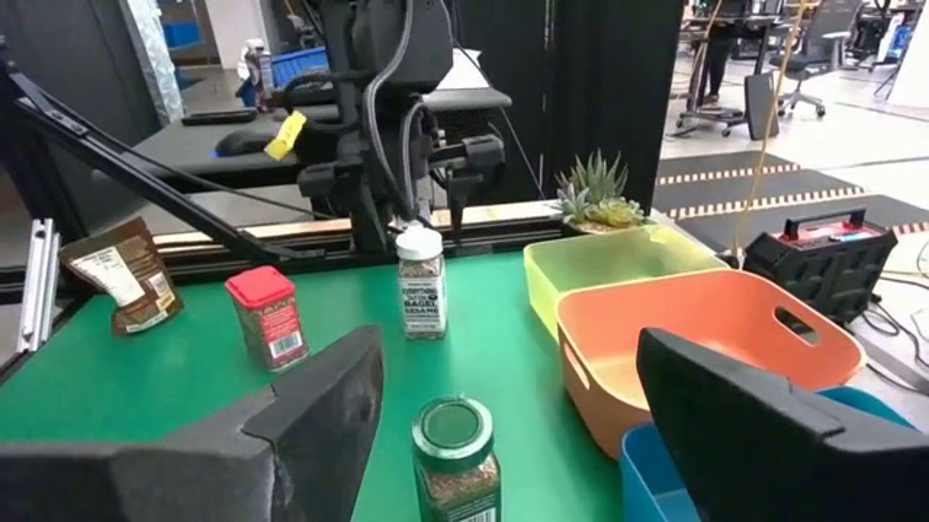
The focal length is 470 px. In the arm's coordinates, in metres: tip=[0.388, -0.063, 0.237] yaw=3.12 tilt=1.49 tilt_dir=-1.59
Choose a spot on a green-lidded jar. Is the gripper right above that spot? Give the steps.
Green-lidded jar: at (456, 464)
Going straight down, the gripper lands: below the picture
Gap right in the picture ≈ -0.022 m
Gap up in the picture ≈ 0.083 m
Picture right, in the arm's axes = (cos(yaw), sin(yaw)) = (cos(3.12), sin(3.12)) = (-1.000, 0.022)
Picture up, in the arm's axes = (-sin(yaw), cos(yaw)) = (-0.022, -1.000)
Move = gap right × picture right + gap up × picture up = -0.022 × (-1.000, 0.022) + 0.083 × (-0.022, -1.000) = (0.020, -0.083) m
Target = tip + move = (0.388, -0.063) + (0.020, -0.083) = (0.408, -0.146) m
Distance to move = √(0.020² + (-0.083)²) = 0.085 m
Lined up (within 0.02 m)? 0.085 ≥ 0.02, so no
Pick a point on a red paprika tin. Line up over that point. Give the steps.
Red paprika tin: at (259, 289)
Going straight down, the gripper lands: below the picture
Gap right in the picture ≈ -0.213 m
Gap up in the picture ≈ 0.297 m
Picture right, in the arm's axes = (cos(yaw), sin(yaw)) = (cos(3.12), sin(3.12)) = (-1.000, 0.022)
Picture up, in the arm's axes = (-sin(yaw), cos(yaw)) = (-0.022, -1.000)
Move = gap right × picture right + gap up × picture up = -0.213 × (-1.000, 0.022) + 0.297 × (-0.022, -1.000) = (0.206, -0.302) m
Target = tip + move = (0.388, -0.063) + (0.206, -0.302) = (0.594, -0.365) m
Distance to move = √(0.206² + (-0.302)²) = 0.366 m
Lined up already (within 0.02 m)? 0.366 ≥ 0.02, so no
